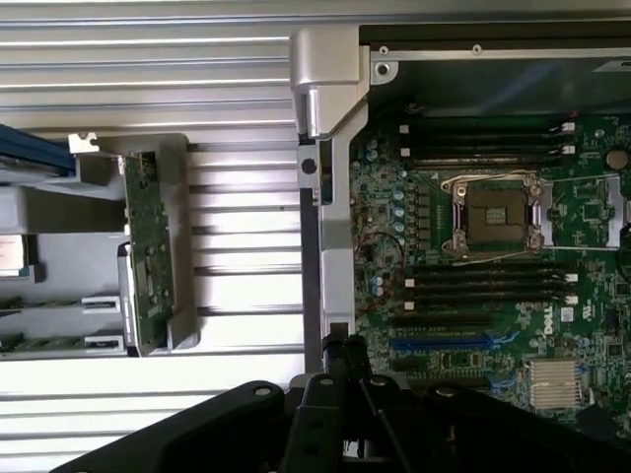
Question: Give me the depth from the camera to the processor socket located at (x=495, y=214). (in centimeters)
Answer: 35.6 centimeters

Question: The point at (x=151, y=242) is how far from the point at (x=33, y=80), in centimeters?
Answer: 21.2 centimeters

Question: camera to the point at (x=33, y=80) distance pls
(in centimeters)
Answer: 37.0 centimeters

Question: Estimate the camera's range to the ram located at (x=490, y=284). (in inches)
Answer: 14.0 inches

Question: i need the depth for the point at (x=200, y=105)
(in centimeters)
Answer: 36.9 centimeters

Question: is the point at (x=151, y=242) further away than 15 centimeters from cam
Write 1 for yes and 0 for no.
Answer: 1

